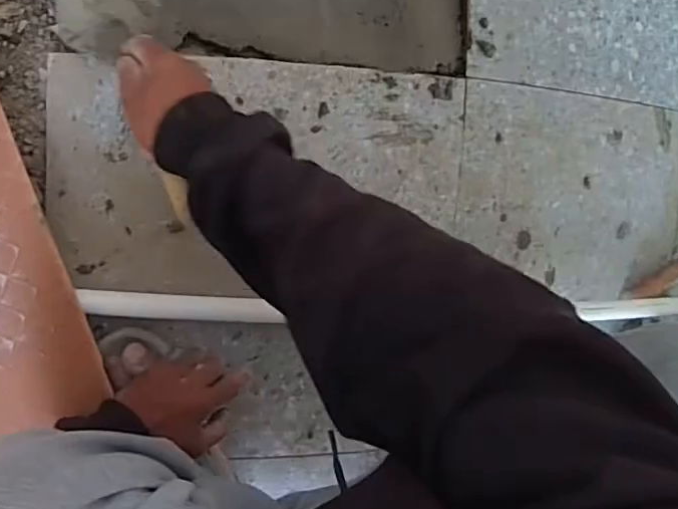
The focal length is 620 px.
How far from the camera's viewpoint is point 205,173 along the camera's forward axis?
0.383 m

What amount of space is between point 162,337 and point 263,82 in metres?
0.245

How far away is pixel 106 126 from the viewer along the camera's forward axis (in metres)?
0.483

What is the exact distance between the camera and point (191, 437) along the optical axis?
0.497 metres

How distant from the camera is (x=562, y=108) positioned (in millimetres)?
645

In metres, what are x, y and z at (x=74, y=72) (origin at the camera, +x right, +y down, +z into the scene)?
(-0.213, -0.152, 0.460)

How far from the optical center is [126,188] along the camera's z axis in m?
0.505

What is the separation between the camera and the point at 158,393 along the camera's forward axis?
0.496 metres

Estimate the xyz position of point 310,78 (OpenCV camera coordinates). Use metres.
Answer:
(-0.021, -0.154, 0.537)

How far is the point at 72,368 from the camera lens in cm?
48.9

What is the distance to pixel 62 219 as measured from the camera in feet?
1.622

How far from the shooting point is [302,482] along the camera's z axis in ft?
2.126

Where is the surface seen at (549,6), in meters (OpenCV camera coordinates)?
(0.248, -0.245, 0.608)
